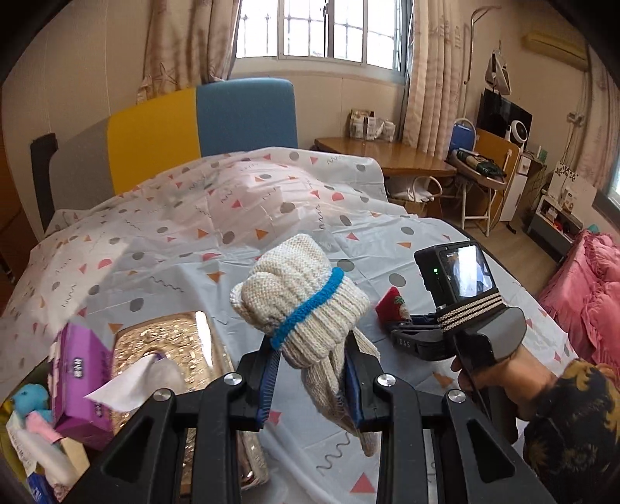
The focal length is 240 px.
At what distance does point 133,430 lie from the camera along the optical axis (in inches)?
1.69

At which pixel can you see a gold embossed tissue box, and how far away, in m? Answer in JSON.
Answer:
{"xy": [170, 349], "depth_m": 0.178}

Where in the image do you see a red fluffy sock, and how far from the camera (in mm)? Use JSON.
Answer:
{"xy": [391, 307], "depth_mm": 307}

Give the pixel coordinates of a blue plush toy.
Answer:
[30, 397]

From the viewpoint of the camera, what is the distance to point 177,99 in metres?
0.617

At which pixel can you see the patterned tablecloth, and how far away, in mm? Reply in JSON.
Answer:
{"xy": [232, 217], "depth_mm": 505}

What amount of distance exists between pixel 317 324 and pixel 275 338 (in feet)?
0.060

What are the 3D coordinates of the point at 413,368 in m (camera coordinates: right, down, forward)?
(0.140, 0.129, 0.275)

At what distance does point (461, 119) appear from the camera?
1.215 m

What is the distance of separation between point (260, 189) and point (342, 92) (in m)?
0.982

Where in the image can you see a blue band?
(310, 308)

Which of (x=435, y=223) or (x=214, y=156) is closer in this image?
(x=435, y=223)

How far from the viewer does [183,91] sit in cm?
61.6

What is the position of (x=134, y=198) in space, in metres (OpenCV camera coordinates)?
(-0.614, -0.254, 0.651)

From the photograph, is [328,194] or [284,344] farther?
[328,194]

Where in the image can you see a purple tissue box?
[76, 387]

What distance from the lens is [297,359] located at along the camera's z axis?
0.306 feet

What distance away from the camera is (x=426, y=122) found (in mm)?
1054

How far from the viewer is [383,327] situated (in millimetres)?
324

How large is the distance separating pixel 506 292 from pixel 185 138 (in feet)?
3.499

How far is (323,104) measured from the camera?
1.042 m

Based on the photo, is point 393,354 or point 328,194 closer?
point 393,354

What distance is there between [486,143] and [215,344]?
2.214m
